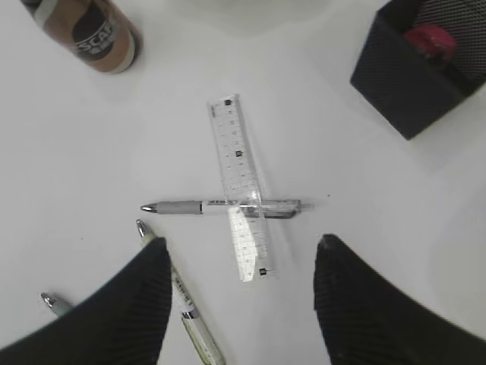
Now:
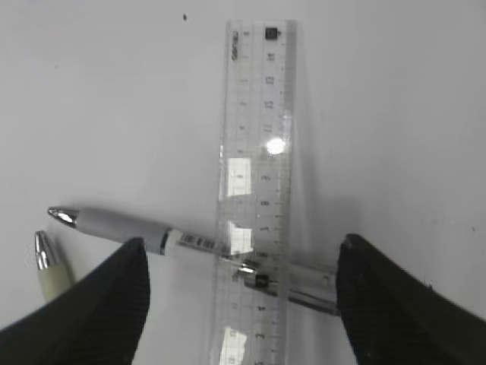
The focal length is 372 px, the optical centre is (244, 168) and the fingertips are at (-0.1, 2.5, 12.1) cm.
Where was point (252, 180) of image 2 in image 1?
[235, 167]
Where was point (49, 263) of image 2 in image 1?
[144, 233]
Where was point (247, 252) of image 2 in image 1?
[241, 199]
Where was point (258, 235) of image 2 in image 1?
[243, 190]
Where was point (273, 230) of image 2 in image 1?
[250, 185]
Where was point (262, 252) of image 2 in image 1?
[248, 197]
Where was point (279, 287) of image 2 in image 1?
[260, 212]
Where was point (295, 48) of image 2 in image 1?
[239, 106]
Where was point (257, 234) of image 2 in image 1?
[243, 189]
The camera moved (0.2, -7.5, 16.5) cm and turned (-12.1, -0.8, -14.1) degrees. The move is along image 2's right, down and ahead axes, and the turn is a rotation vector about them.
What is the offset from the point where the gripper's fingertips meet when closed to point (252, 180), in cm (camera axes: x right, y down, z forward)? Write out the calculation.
Match in image 1: (235, 167)
Lens distortion: small
Corrected for the turn = (235, 167) rotated by (12.1, 0.8, 14.1) degrees = (250, 86)
Shift in y = 86 - 180 = -94 px
Pixels from centre = 86 - 168 = -82 px
Depth = (focal length * move down - pixels from centre * move ahead) / shift = (372 * (-7.5) - (-82) * 16.5) / (-94) = (-2790 - (-1353)) / (-94) = -1437 / (-94) = 15.3 cm
Right of the camera = (x - centre x) * depth / focal length = (252 - 244) * 15.3 / 372 = 0.3 cm
Down from the camera = (y - centre y) * depth / focal length = (180 - 168) * 15.3 / 372 = 0.5 cm
From the fingertips = (right, down, depth) - fingertips = (0.3, 0.5, 15.3) - (-0.1, 2.5, 12.1) = (0.4, -2.0, 3.2) cm
Between the fingers? no
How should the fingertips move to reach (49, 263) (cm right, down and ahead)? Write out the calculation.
Match in image 1: (144, 233)
Lens distortion: small
Corrected for the turn = (144, 233) rotated by (12.1, 0.8, 14.1) degrees = (147, 129)
Shift in y = 129 - 263 = -134 px
Pixels from centre = 129 - 168 = -39 px
Depth = (focal length * move down - pixels from centre * move ahead) / shift = (372 * (-7.5) - (-39) * 16.5) / (-134) = (-2790 - (-643.5)) / (-134) = -2146.5 / (-134) = 16.0 cm
Right of the camera = (x - centre x) * depth / focal length = (49 - 244) * 16.0 / 372 = -8.4 cm
Down from the camera = (y - centre y) * depth / focal length = (263 - 168) * 16.0 / 372 = 4.1 cm
From the fingertips = (right, down, depth) - fingertips = (-8.4, 4.1, 16.0) - (-0.1, 2.5, 12.1) = (-8.3, 1.6, 3.9) cm
Between the fingers? no
